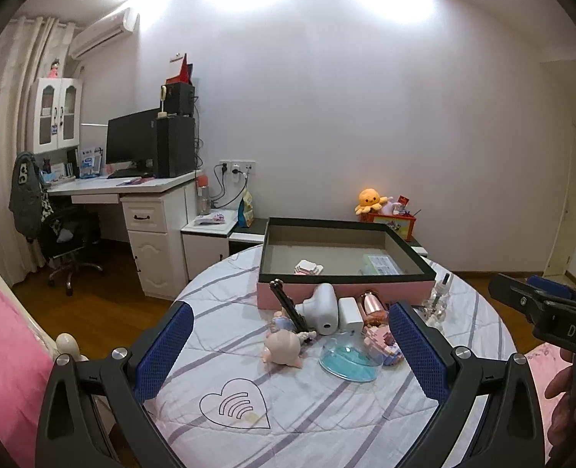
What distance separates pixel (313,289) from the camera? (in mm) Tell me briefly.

From the viewpoint of this photo, pixel (313,289) is 316 millimetres away.

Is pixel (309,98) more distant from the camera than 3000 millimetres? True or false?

false

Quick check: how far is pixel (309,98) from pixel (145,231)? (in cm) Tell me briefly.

The 3D distance between pixel (309,98) and pixel (145,231) comes to 126.9 centimetres.

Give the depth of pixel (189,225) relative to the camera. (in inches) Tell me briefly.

From where the picture was taken, pixel (189,225) is about 53.0 inches away.

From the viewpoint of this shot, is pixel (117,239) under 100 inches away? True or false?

true

